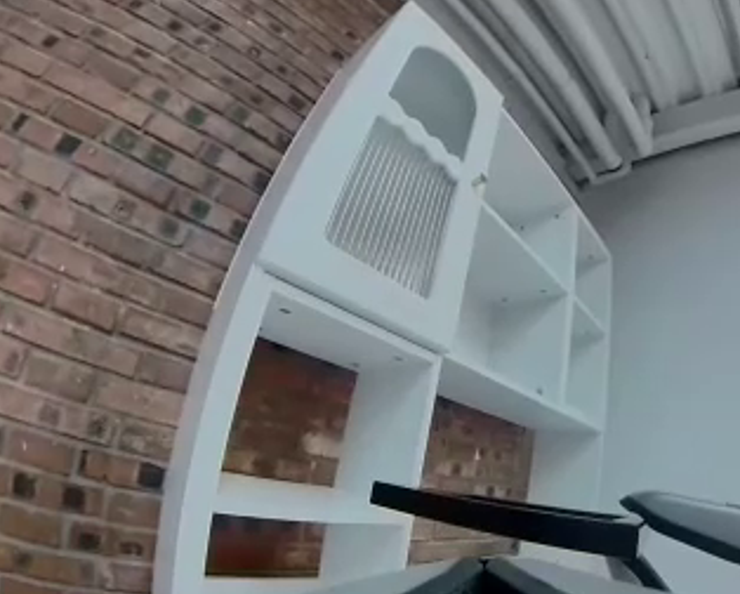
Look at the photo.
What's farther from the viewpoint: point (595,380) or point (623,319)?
I think point (623,319).
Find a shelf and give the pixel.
(413,335)
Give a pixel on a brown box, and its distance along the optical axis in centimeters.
I can't find the brown box in this picture.
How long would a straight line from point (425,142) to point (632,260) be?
125.6 centimeters or so.
